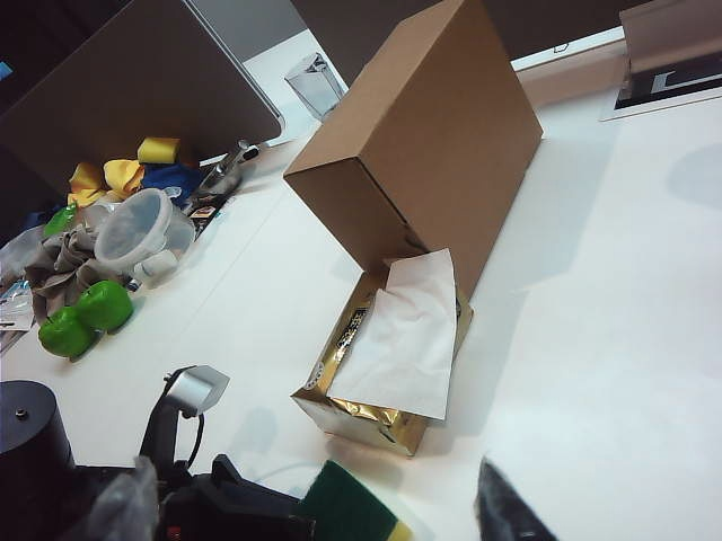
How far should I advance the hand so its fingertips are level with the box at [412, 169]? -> 31.5 centimetres.
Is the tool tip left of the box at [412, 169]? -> Yes.
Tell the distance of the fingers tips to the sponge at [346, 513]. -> 27.9 centimetres.
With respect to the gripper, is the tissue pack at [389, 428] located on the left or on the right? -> Right.
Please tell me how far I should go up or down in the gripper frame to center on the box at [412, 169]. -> Down 5.9 centimetres.
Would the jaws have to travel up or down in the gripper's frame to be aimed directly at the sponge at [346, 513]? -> Down.
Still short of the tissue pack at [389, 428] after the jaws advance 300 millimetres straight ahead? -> No.
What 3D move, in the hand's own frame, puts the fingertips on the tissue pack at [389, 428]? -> Right 2.1 centimetres, then down 19.6 centimetres, then forward 18.1 centimetres.
